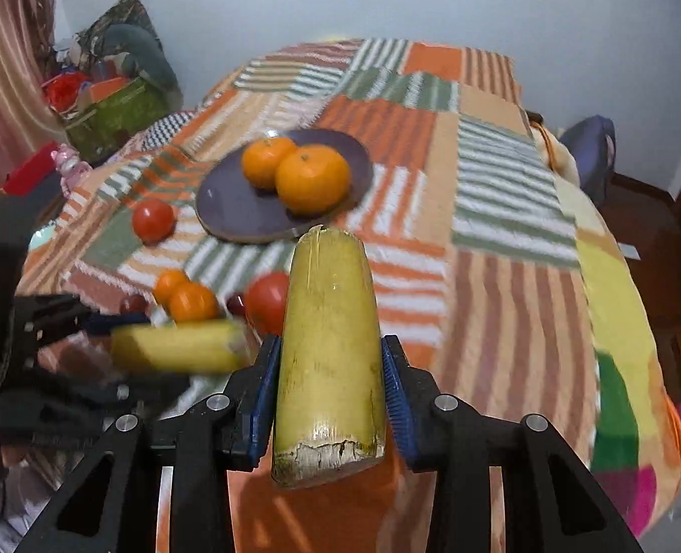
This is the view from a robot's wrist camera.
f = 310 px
For the surface at column 350, row 13 and the surface at column 469, row 247, whose distance to the camera is larger?
Answer:
the surface at column 350, row 13
Which of the surface at column 491, row 255 or the surface at column 308, row 341 is the shorter distance from the camera?
Answer:
the surface at column 308, row 341
In terms of depth, which comes first from the camera: the surface at column 90, row 277 or the surface at column 367, row 493?
Answer:
the surface at column 367, row 493
Camera distance of the surface at column 388, row 60? (Unit: millimeters)
Answer:
491 millimeters
How far do you reckon the surface at column 90, row 277 is from the surface at column 469, row 247? (Unit: millimeters)
Answer:
377 millimeters
Length of the straight line joining the surface at column 367, row 493 and the surface at column 308, row 341? (Unit: millimeters)
Answer:
107 millimeters
